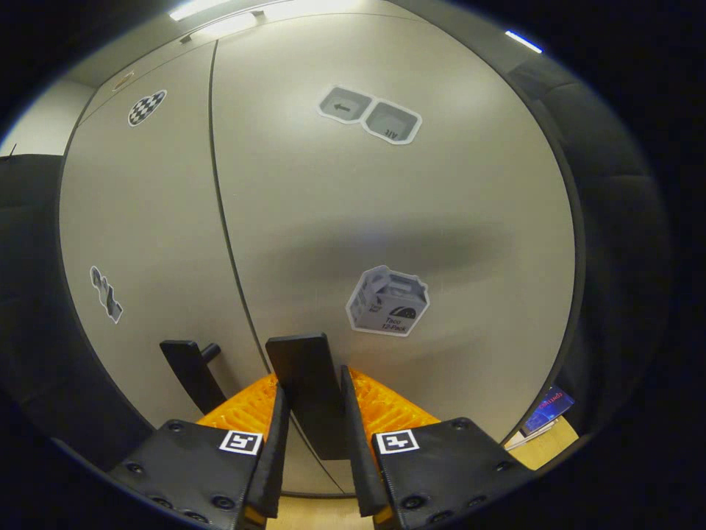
[request] From where this photo was taken, how far away is point [201, 138]? Roughly is fine.
[reply] About 11 cm from the camera.
[request] How far away from the viewer does point [267, 175] sit? Roughly is fine.
[reply] Somewhere near 12 cm.
[request] I need to know if point [204, 402] is closer than 4.2 cm to the camera. True or false?
[reply] false
[request] Tell me the distance between the camera and point [514, 239]. Roughly is fine.
[reply] It's 13 cm away.
[request] How far is point [514, 239] from point [204, 402]? Roughly is fine.
[reply] About 23 cm apart.
[request] Along the viewing direction, how far away is point [218, 356]? Roughly is fine.
[reply] 14 cm from the camera.
[request] is point [311, 274] closer than 21 cm to the camera
True or false?
[reply] true
[request] I need the actual distance from point [311, 274] to point [218, 356], not the on-screen one. Roughly is fine.
[reply] Estimated: 10 cm.
